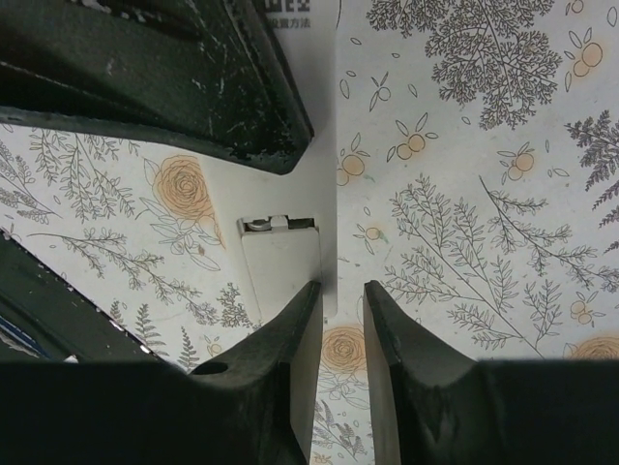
**Compare the depth of point column 465, row 182 and point column 269, row 34. Which is farther?**
point column 465, row 182

**Point column 371, row 109 — depth?**
about 0.222 m

**Which sits closer to the camera, point column 71, row 329 or point column 526, row 105, in this frame?**
point column 526, row 105

**dist point column 371, row 109 to point column 269, row 34?**
about 0.150 m

**Work out how far point column 465, row 182 is from point column 401, row 140.**
about 0.044 m

**Taking depth into account, what's the distance between point column 453, row 68 and point column 526, row 105?**
about 0.044 m

**Give me the depth of point column 453, row 68.**
about 0.209 m

**At what distance from the camera does point column 401, row 140 appear?**
about 0.226 m

